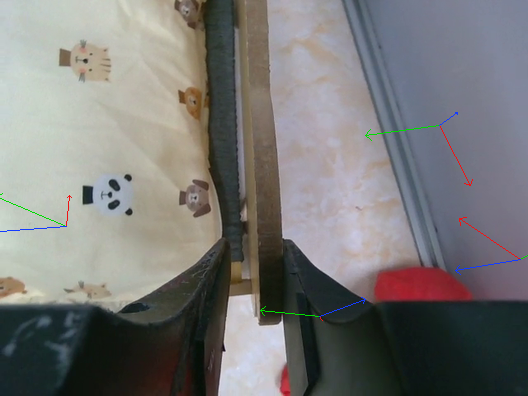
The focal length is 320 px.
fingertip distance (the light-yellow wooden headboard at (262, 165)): 0.039m
